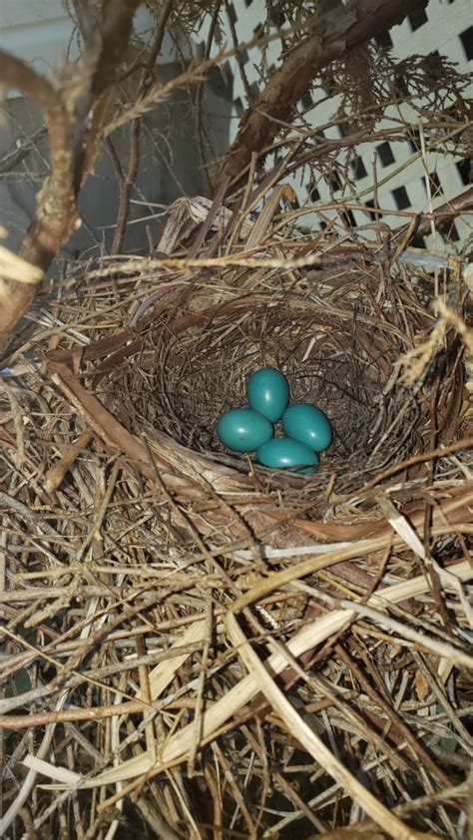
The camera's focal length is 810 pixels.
What is the longest measurement of the teal egg seen at <287, 455>? Tell me briefly. My estimate is 0.9 in.
What's the z-distance of the teal egg seen at <287, 455> from the camera? Tell me briefly. About 12.2 in.
